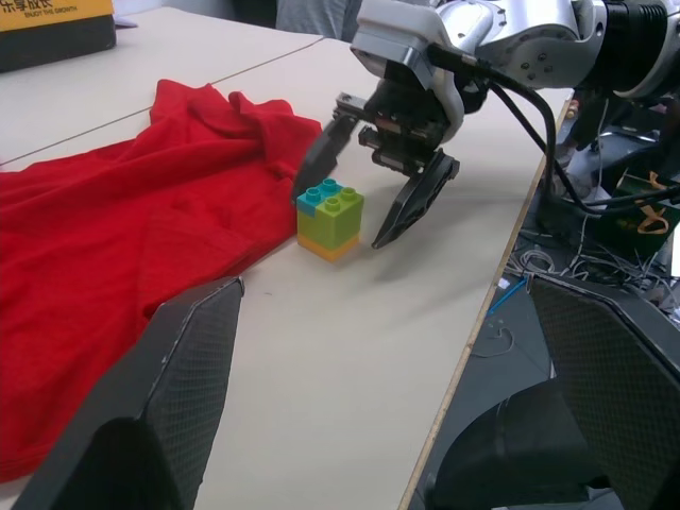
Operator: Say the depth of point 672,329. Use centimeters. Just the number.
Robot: 6.6
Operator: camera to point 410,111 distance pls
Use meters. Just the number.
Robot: 0.252
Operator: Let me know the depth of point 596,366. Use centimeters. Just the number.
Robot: 7.4
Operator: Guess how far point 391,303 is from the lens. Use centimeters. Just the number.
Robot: 24.5
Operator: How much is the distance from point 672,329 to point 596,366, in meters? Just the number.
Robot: 0.013
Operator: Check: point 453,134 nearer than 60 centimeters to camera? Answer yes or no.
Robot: yes
